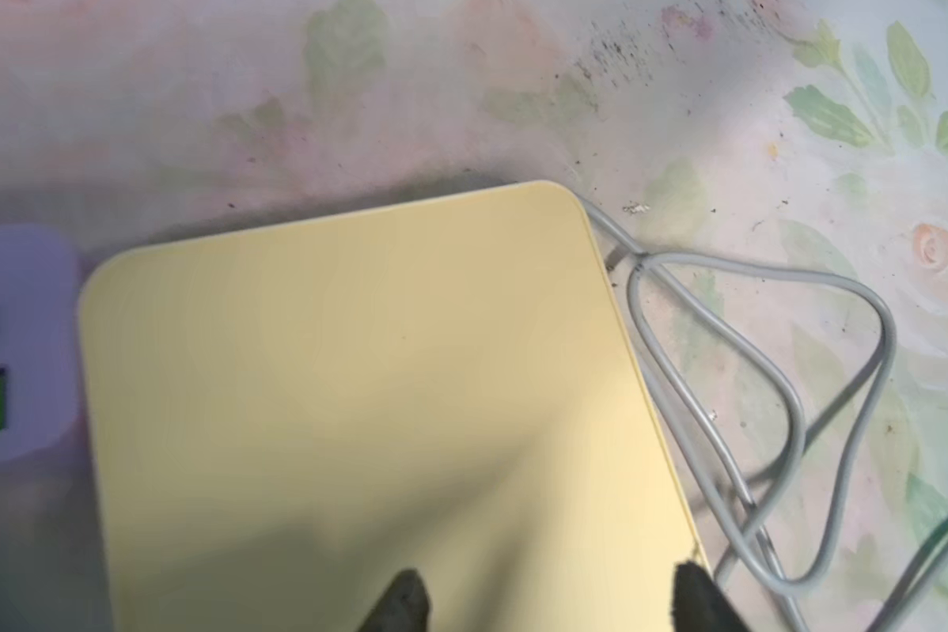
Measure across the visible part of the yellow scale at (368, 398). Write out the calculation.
True size ≈ 12.2 cm
Opposite edges: (101, 508), (660, 434)
Size in pixels = √((660 − 101)² + (508 − 434)²) = 564 px
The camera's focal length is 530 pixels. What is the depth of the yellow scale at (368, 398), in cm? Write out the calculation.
Depth = focal length × true size ÷ size in pixels = 530 × 12.2 ÷ 564 = 11.5 cm
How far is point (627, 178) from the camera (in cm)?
21.2
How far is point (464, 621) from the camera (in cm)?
11.4
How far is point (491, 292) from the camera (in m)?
0.143
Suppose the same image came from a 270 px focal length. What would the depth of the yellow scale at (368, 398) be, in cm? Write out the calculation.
Depth = focal length × true size ÷ size in pixels = 270 × 12.2 ÷ 564 = 5.8 cm
